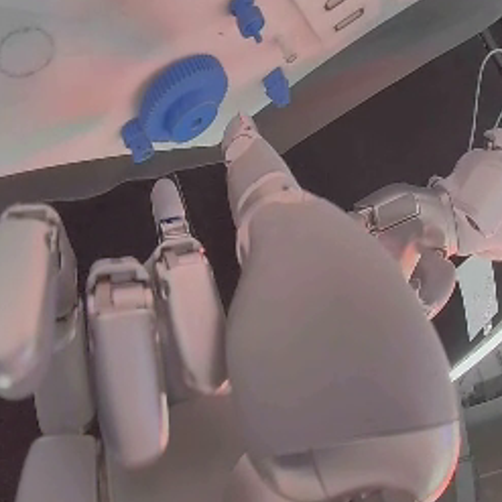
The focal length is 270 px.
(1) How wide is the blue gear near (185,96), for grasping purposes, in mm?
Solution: 59
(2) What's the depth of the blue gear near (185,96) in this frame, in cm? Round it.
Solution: 15
